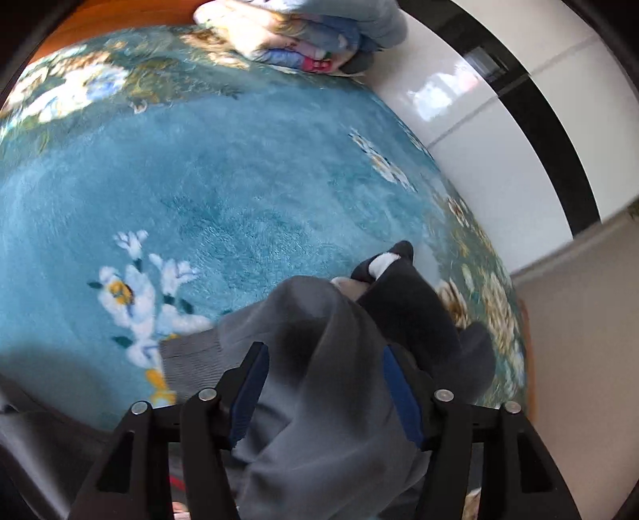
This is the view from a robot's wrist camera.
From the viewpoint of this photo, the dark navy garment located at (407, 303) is 20.1 centimeters away.
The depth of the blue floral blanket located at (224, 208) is 24.3 centimeters.
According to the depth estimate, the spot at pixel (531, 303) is 205.0 centimeters from the camera.
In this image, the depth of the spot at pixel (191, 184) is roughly 22.9 centimeters.
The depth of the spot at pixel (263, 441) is 14.8 centimeters.
